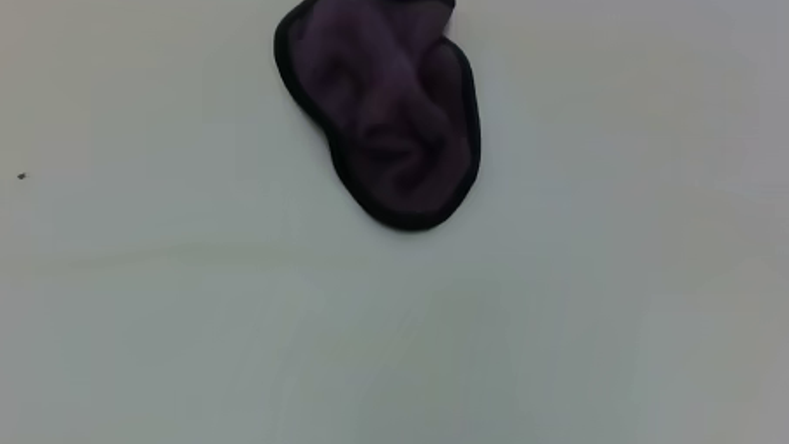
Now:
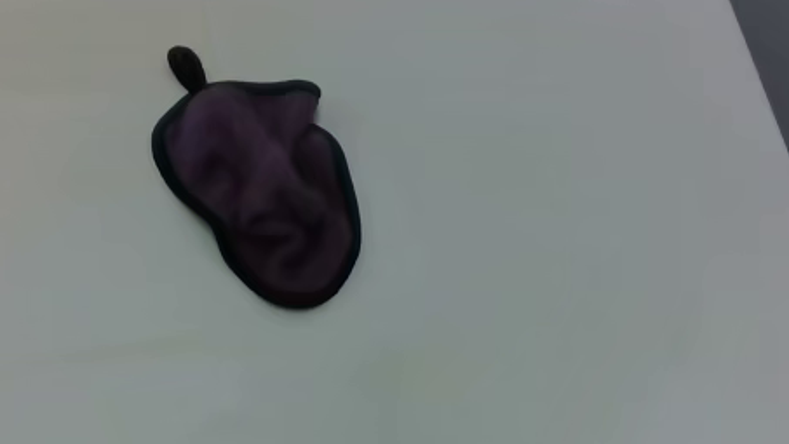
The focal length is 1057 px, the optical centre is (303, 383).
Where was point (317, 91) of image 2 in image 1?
[452, 1]
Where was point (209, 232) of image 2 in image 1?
[324, 140]
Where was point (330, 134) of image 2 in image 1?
[459, 49]
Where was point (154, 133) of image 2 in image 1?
[277, 29]
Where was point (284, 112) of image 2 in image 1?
[415, 20]
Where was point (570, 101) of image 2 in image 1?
[719, 39]
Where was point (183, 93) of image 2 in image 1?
out of view
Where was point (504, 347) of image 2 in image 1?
[615, 293]
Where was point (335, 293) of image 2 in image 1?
[447, 217]
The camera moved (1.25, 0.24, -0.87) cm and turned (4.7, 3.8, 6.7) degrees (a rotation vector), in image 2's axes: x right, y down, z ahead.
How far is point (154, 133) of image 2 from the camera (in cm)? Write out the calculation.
In image 1: (277, 29)
Lens distortion: small
Without the rotation = (277, 29) rotated by (-4.7, -3.8, -6.7) degrees = (173, 131)
Disparity in x = 173 − 154 = 19 px
Pixels from centre = 173 − 303 = -130 px
Depth = (focal length × move right − pixels from centre × move ahead) ÷ disparity = (1057 × 1.25 − (-130) × (-0.87)) ÷ 19 = (1321.25 − 113.1) ÷ 19 = 1208.15 ÷ 19 = 63.6 cm
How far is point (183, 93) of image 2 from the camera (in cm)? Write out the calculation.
In image 1: out of view, so can't triangulate
Depth by eye ≈ 67.2 cm
